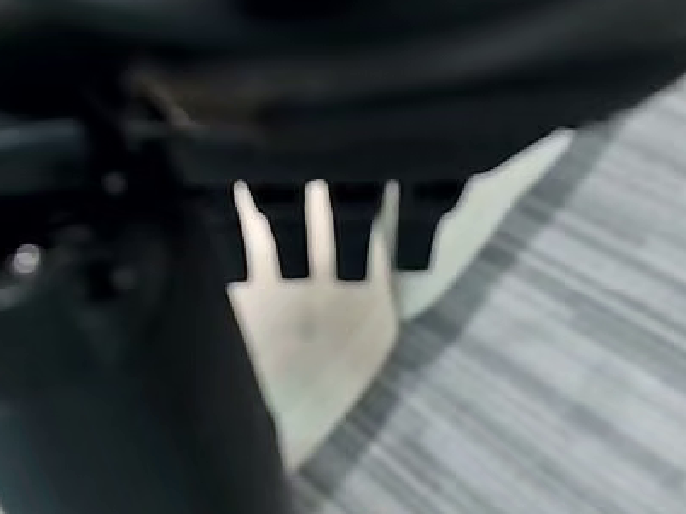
Input: Between point (244, 489) and point (627, 134), how much farther out is the latter, in millimeters? Just the number.
Output: 655
Input: Estimate, in the real 3D scene, the distance from point (96, 420) to point (231, 260). Use millimeters. Just the number.
Output: 59
Input: Distance of point (205, 434) from the lens, in millimeters? Just the number.
Output: 77
Input: quick q: point (543, 262) farther from cam than point (96, 420)? (Y/N)
Output: Y
